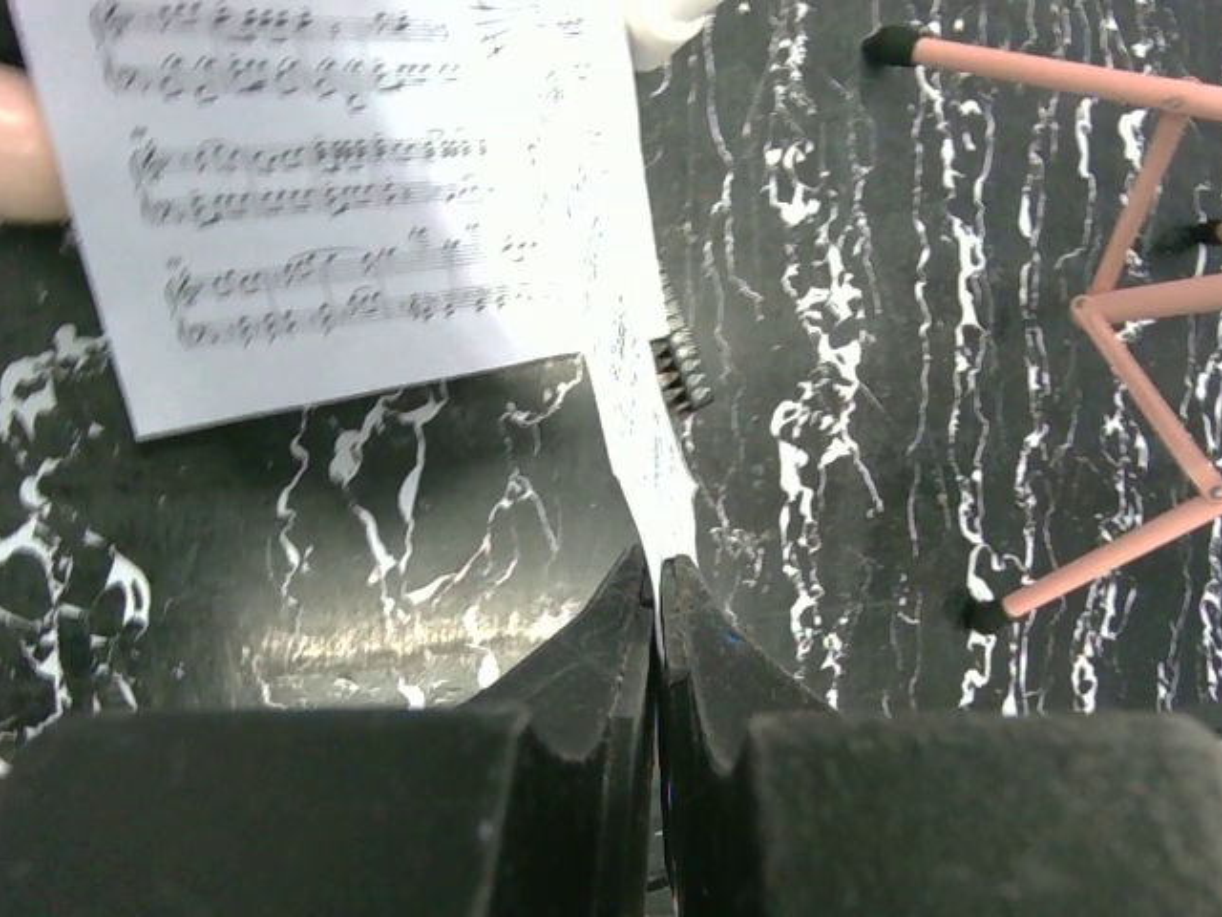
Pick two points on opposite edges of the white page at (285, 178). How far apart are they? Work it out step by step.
Real span ≈ 20.8 cm
Endpoints: (76, 220), (632, 110)
Apparent span = √((632 − 76)² + (220 − 110)²) = 567 px
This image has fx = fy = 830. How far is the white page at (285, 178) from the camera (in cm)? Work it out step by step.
Distance = focal length × real span / apparent span = 830 × 20.8 / 567 = 30.4 cm
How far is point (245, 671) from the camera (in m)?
0.316
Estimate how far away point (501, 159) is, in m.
0.323
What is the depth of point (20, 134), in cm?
24.2
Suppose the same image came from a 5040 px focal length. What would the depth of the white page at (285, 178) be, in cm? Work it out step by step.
Distance = focal length × real span / apparent span = 5040 × 20.8 / 567 = 184.9 cm
